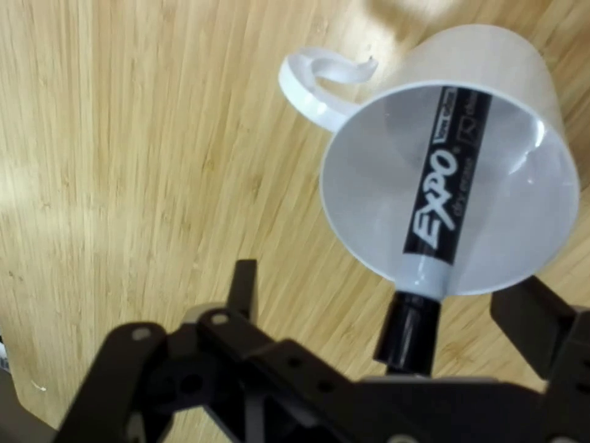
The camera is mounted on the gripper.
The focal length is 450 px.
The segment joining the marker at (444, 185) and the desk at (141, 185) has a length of 22.7 cm.
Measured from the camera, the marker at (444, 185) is 14.3 cm away.
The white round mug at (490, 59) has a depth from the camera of 13.5 cm.
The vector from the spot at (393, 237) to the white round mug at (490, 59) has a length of 6.2 cm.
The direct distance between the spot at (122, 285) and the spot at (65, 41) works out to 20.6 cm.
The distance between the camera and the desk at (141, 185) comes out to 31.0 cm.
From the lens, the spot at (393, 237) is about 15.4 cm away.
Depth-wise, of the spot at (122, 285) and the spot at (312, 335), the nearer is the spot at (312, 335).
